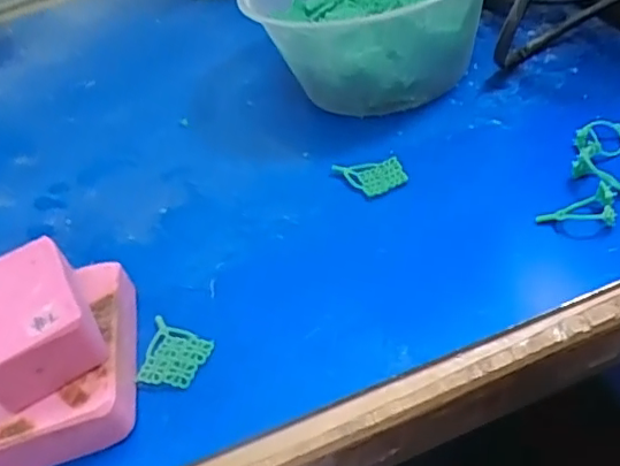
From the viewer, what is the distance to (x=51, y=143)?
492 mm

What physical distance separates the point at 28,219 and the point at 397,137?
0.239 metres

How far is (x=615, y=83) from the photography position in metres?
0.388

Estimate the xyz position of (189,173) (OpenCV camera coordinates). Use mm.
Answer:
(-76, -38, 420)

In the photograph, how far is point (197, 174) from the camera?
418 mm

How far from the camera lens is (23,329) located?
0.269 meters

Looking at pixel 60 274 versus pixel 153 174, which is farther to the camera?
pixel 153 174

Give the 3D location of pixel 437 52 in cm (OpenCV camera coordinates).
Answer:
(7.8, -10.9, 39.0)

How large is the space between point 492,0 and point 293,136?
19.8 centimetres

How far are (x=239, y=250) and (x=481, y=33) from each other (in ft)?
0.808

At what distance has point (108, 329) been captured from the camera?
0.298 metres

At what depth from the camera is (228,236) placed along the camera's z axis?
363mm

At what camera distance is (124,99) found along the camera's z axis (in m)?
0.515

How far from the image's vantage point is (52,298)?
27.8cm

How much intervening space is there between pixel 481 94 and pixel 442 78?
2.8 cm

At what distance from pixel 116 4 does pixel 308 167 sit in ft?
1.311

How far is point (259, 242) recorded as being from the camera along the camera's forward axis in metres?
0.353

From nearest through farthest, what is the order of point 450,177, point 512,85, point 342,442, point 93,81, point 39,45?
point 342,442
point 450,177
point 512,85
point 93,81
point 39,45

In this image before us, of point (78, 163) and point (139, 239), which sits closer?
point (139, 239)

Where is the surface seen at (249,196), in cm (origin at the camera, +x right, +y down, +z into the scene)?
(-3.5, -2.2, 38.6)

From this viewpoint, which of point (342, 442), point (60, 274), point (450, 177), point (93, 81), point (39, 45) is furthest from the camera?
point (39, 45)

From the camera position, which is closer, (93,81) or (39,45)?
(93,81)

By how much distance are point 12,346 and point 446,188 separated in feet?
0.756
